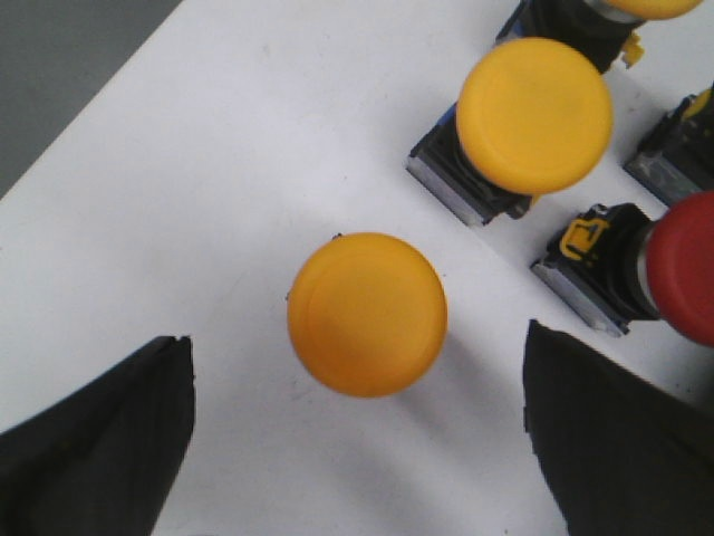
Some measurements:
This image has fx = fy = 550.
What's the range from the camera to pixel column 99, row 264?
Around 7.8 inches
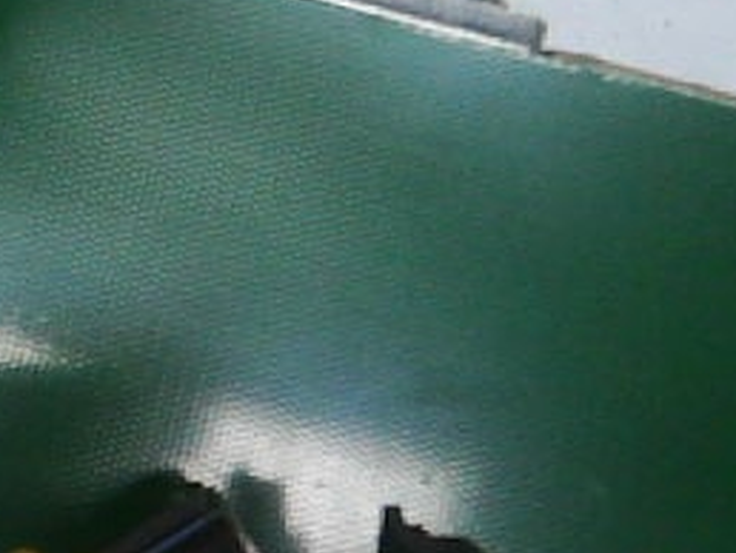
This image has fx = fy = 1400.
What's the range from the camera to pixel column 577, row 417?
Around 7.2 inches
